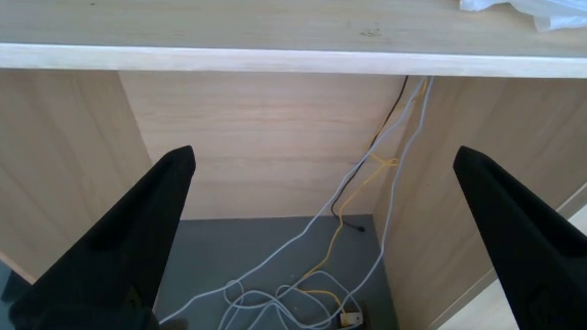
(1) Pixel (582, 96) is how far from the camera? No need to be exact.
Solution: Depth: 44 centimeters.
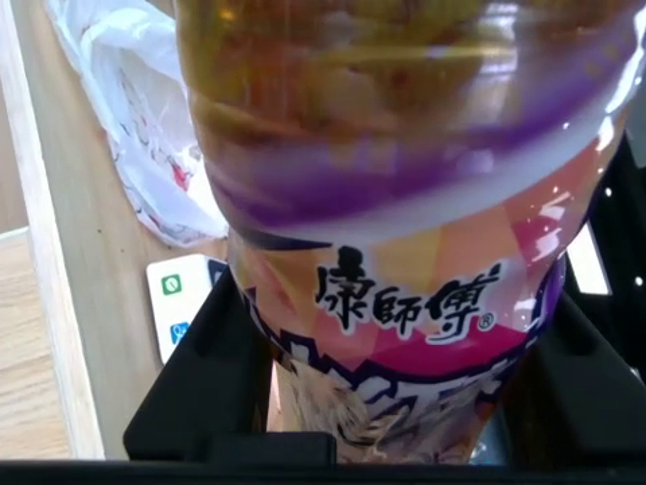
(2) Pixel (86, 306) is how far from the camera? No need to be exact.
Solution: Depth: 33 centimeters.
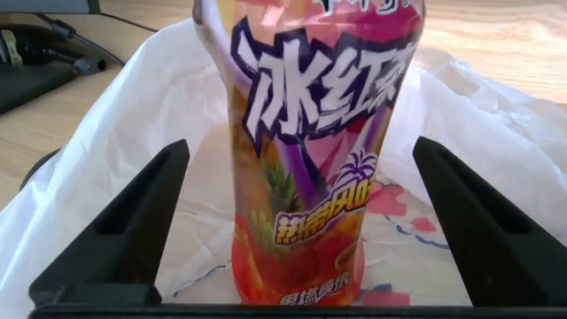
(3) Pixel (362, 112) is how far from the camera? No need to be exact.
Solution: Depth: 7 centimeters.
